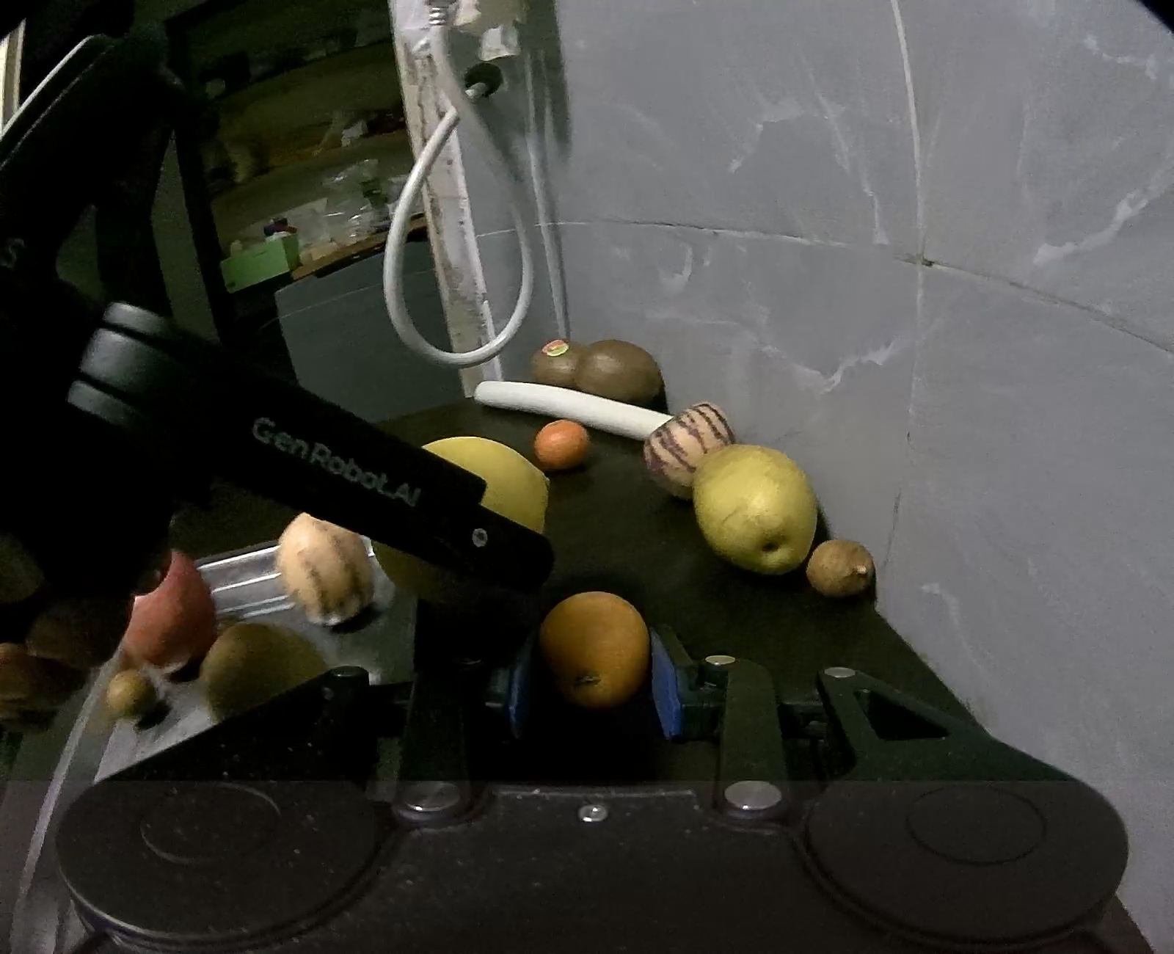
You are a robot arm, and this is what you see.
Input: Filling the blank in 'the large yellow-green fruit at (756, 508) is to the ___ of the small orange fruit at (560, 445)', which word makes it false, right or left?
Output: left
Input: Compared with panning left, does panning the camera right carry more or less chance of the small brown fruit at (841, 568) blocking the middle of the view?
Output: more
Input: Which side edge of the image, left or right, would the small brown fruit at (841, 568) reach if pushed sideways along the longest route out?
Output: left
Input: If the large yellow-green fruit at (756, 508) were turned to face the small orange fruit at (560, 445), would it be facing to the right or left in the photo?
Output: left
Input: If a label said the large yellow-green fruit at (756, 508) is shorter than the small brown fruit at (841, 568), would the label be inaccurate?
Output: yes
